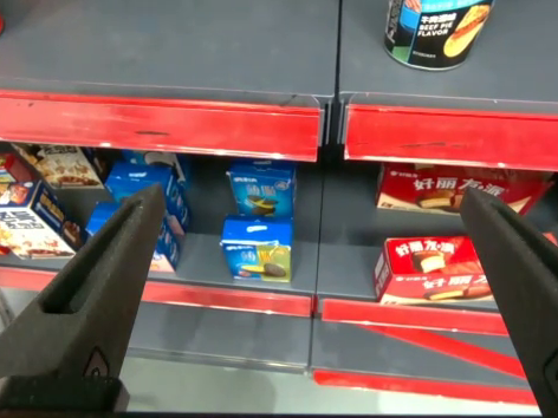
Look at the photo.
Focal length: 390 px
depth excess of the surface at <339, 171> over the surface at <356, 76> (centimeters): 49.9
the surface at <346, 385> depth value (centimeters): 100.6
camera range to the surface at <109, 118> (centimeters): 29.7
